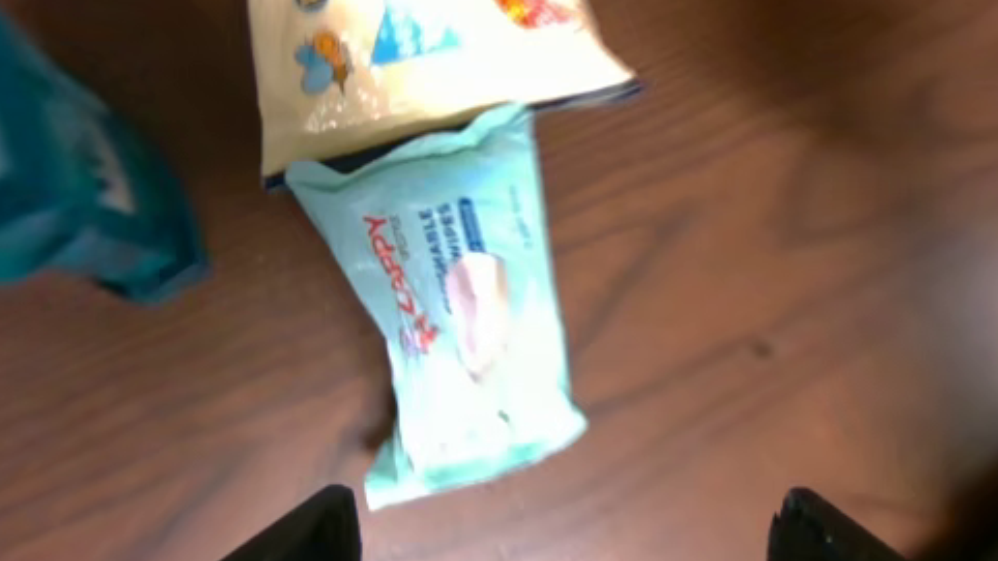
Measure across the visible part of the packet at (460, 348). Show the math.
Real span ≈ 11.6 cm
Edges: (408, 143), (493, 476)
Span in the image = √((493 - 408)² + (476 - 143)²) = 344 px
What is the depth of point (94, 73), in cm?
22.3
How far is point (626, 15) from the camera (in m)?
0.283
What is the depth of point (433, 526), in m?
0.247
